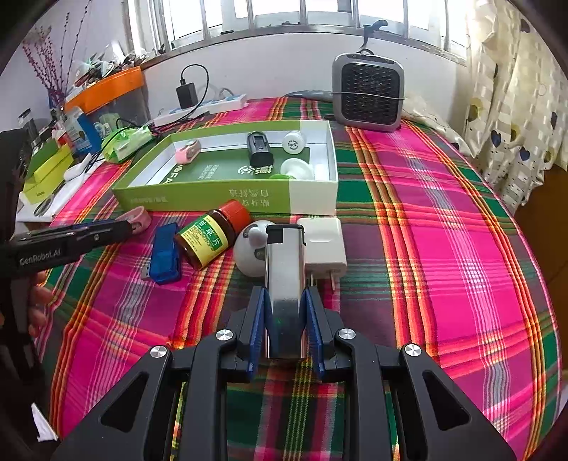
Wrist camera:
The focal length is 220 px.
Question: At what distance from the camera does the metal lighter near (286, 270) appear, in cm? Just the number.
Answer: 11.8

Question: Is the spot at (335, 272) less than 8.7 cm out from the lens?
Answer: No.

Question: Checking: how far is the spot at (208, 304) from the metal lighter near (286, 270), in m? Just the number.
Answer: 0.061

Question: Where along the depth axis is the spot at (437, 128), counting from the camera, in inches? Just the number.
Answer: 13.5

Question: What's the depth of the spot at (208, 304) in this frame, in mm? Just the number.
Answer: 136

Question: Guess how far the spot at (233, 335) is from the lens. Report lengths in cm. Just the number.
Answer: 7.7

